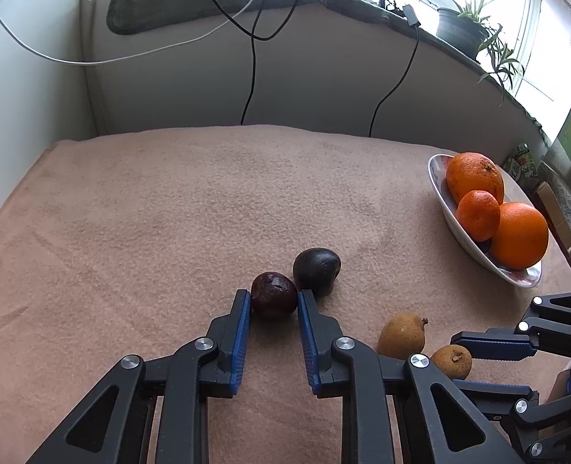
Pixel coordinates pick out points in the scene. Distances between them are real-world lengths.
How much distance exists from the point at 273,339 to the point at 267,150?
0.167 m

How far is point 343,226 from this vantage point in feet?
0.574

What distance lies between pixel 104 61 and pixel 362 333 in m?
0.432

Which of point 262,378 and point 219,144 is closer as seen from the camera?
point 262,378

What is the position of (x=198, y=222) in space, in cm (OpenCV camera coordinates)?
(-5.7, -0.6, 15.4)

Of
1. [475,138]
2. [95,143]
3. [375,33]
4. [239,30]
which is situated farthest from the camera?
[475,138]

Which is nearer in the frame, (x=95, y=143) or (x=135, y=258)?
(x=135, y=258)

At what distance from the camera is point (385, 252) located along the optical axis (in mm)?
165

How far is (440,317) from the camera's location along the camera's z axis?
13.7cm

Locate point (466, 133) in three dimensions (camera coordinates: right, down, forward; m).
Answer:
(0.486, -0.261, 0.486)

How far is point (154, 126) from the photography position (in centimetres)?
33.8

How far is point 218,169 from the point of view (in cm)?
19.3

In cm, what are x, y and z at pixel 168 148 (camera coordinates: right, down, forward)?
(-10.8, -7.8, 20.1)

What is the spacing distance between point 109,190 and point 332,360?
0.635 ft

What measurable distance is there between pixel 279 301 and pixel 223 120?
1.115ft

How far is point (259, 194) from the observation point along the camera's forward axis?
0.180 meters

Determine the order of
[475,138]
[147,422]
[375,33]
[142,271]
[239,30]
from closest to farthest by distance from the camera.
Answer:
[147,422] < [142,271] < [239,30] < [375,33] < [475,138]

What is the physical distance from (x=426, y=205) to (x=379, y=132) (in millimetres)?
291

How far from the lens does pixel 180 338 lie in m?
0.105

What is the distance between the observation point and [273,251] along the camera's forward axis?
0.151 metres

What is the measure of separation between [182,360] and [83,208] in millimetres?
153

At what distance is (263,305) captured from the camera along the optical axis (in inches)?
4.47
